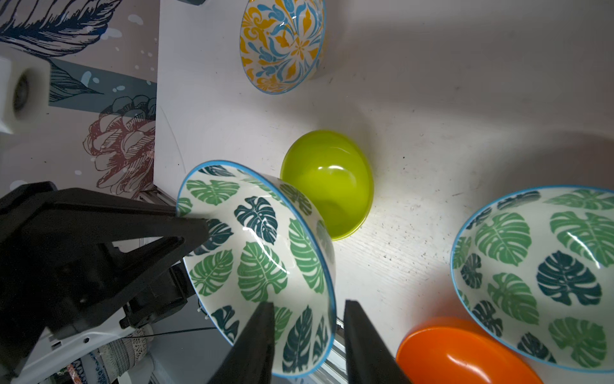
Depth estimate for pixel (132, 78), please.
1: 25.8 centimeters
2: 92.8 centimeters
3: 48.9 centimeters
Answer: 3: 48.9 centimeters
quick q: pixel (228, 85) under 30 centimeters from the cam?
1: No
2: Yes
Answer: 1: No
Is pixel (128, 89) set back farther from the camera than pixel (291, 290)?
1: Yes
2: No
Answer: 1: Yes
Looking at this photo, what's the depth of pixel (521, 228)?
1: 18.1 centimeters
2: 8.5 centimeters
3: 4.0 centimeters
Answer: 1: 18.1 centimeters
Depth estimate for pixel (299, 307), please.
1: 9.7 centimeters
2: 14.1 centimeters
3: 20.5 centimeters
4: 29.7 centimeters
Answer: 2: 14.1 centimeters
